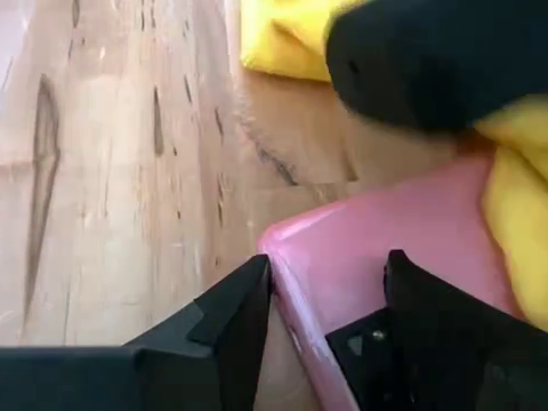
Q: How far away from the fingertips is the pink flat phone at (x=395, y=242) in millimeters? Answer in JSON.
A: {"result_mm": 22}
